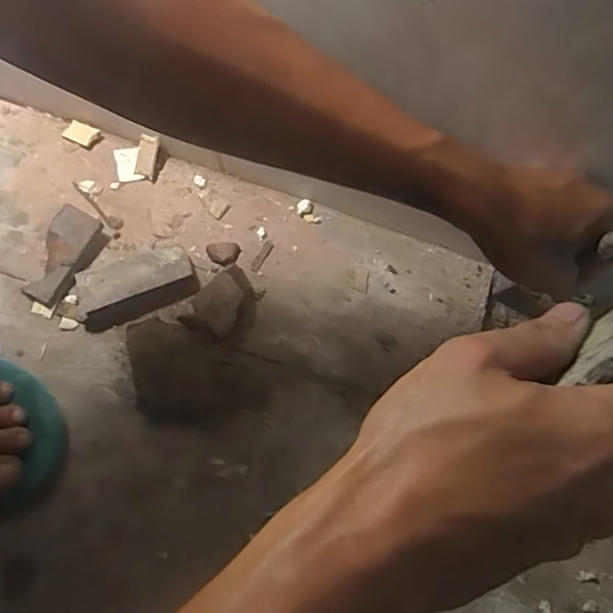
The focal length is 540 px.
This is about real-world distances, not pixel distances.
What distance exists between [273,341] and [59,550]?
20.7 cm

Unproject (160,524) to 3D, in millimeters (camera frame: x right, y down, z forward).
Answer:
(-101, 151, 377)

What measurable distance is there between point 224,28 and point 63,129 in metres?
0.34

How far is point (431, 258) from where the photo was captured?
0.47 m

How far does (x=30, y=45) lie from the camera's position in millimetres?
231

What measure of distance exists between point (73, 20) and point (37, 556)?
0.33m

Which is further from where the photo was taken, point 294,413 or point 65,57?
point 294,413

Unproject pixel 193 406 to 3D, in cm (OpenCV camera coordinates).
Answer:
(-8.3, 7.4, 40.0)

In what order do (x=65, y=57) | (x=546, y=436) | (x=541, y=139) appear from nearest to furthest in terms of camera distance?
(x=546, y=436)
(x=65, y=57)
(x=541, y=139)

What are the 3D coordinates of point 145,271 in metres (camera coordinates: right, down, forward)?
(-0.127, -0.027, 0.429)

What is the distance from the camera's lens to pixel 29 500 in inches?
15.23

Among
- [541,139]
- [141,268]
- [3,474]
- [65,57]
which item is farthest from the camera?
[141,268]

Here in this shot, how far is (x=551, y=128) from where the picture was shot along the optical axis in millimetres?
315

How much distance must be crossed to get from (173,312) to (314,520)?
0.30 meters

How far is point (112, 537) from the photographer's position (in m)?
0.37

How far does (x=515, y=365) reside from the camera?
0.19 metres

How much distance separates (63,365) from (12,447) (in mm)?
70

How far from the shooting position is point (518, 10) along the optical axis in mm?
266

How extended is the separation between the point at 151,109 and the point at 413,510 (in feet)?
0.68

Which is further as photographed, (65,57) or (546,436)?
(65,57)

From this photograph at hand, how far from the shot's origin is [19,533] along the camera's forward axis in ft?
1.23

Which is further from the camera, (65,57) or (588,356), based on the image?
(65,57)

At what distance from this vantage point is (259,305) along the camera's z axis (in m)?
0.44
